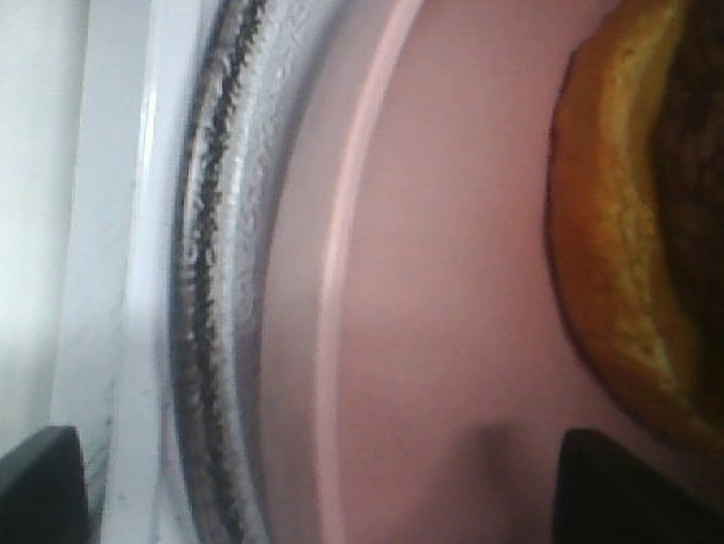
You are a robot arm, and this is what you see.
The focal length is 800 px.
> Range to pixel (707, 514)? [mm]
95 mm
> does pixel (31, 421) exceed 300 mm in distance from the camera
no
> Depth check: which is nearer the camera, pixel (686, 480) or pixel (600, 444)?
pixel (600, 444)
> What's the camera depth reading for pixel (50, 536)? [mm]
101 mm
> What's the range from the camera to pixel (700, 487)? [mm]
186 mm
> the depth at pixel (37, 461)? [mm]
99 mm
